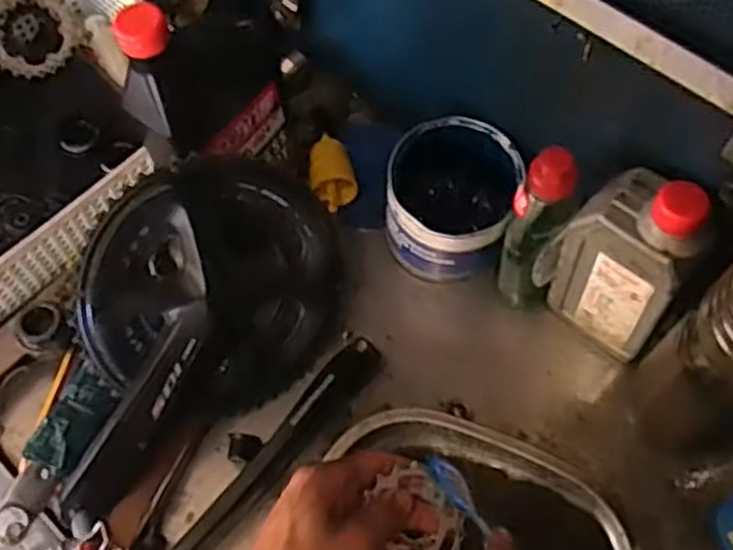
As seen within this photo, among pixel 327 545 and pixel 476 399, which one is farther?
pixel 476 399

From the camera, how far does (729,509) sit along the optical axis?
0.53 meters

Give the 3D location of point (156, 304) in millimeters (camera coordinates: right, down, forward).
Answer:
(-145, 19, 539)

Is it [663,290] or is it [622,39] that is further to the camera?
[663,290]

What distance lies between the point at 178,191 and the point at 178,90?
67 mm

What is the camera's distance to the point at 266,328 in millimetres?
585

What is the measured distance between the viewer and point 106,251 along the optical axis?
1.661ft

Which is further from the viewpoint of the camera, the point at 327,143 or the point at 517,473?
the point at 327,143

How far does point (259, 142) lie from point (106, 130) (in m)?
0.20

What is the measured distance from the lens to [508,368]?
0.62 m

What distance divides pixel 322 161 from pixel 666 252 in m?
0.29

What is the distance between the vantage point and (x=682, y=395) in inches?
19.44

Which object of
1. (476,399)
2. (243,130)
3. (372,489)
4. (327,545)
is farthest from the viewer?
(476,399)

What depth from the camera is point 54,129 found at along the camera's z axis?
26.98 inches

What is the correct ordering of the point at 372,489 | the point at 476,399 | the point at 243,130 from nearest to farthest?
the point at 372,489, the point at 243,130, the point at 476,399

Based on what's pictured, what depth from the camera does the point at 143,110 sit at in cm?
48.7

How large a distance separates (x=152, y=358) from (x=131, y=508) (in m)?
0.10

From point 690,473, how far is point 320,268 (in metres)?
0.30

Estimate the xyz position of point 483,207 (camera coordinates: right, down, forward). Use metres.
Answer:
(0.098, -0.057, 0.644)

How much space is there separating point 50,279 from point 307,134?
0.25 meters

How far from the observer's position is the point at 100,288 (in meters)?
0.51

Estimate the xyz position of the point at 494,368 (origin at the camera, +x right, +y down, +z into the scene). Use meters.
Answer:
(0.102, 0.074, 0.626)

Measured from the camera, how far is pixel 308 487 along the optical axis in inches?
17.29
